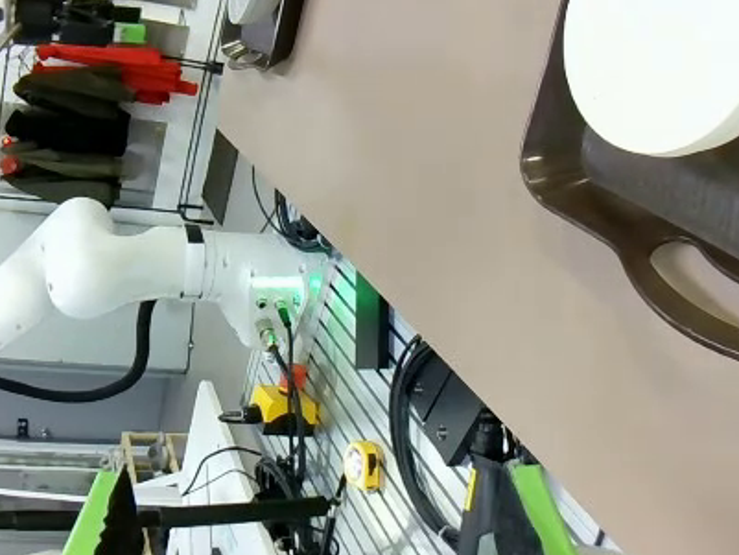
The 3D distance between the spot at pixel [441, 190] and the spot at pixel [408, 434] comes to 357 mm.
Along the camera's viewing axis, the spot at pixel [441, 190] is 476 mm out.
The spot at pixel [117, 482] has a depth from the camera of 120 mm.
In the real scene, the spot at pixel [155, 43] and the spot at pixel [117, 482] are separated by 4525 mm, point to point.
Of the spot at pixel [408, 434] and the spot at pixel [177, 165], the one sitting further away is the spot at pixel [177, 165].
